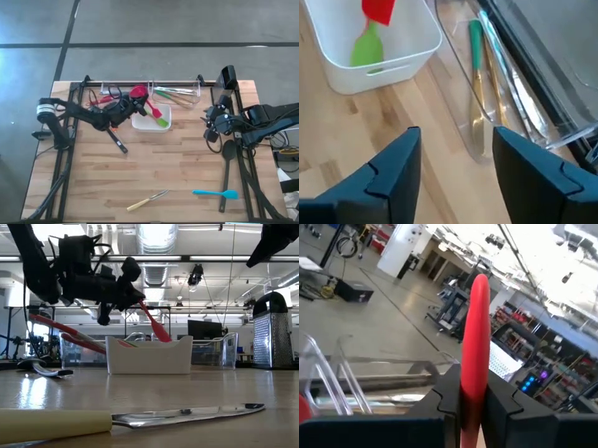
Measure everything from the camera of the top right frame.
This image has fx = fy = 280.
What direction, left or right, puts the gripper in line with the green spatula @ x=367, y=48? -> left
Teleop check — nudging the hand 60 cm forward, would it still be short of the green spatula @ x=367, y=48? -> no
